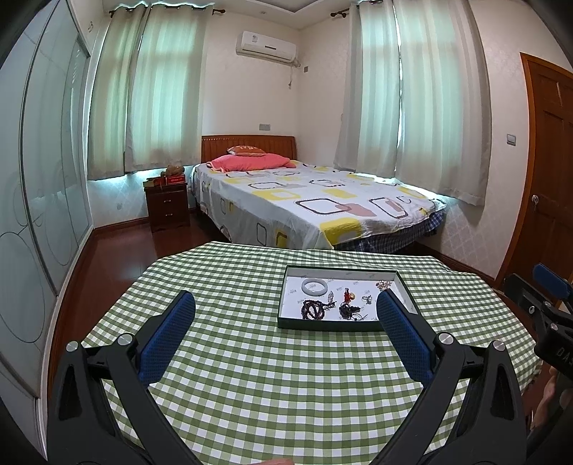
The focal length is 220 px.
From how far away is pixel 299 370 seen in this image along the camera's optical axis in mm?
338

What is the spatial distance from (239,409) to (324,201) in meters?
1.017

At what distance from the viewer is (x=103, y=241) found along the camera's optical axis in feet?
5.647

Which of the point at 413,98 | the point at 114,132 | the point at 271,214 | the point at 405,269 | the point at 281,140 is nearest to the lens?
the point at 405,269

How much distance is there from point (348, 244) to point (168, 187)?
185.6 cm

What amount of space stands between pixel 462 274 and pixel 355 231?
482 mm

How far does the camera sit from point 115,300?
1.059m

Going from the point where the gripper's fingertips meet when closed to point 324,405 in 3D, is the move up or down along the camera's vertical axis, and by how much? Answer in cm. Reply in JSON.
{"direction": "down", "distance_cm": 24.5}

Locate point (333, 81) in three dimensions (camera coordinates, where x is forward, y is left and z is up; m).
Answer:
(2.223, -0.583, 1.849)

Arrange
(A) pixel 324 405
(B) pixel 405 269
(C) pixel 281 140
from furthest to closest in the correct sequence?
(C) pixel 281 140
(B) pixel 405 269
(A) pixel 324 405

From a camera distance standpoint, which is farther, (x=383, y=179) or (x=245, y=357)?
(x=383, y=179)

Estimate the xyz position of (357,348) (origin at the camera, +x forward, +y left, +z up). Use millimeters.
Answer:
(381, -142, -236)

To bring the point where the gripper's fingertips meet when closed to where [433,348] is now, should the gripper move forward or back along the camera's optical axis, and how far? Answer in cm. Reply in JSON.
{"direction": "back", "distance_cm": 6.9}

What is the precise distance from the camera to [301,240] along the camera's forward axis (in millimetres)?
883

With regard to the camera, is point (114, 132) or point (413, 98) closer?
point (413, 98)

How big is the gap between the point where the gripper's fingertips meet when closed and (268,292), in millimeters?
441

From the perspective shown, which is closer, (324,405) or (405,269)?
(324,405)

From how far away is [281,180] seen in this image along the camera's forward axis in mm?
1699

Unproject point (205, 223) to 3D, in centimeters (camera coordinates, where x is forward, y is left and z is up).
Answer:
(229.6, 88.5, 8.2)

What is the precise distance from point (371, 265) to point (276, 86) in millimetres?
2891

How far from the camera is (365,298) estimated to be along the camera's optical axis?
1.725ft

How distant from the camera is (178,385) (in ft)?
0.909

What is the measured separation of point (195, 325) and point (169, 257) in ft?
1.145

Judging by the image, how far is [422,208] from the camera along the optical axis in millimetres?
1366

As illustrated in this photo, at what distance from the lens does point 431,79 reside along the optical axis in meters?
1.244

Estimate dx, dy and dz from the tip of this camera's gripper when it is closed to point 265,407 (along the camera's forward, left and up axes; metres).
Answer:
(0.133, 0.033, -0.242)

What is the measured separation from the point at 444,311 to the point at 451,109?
5.467 feet
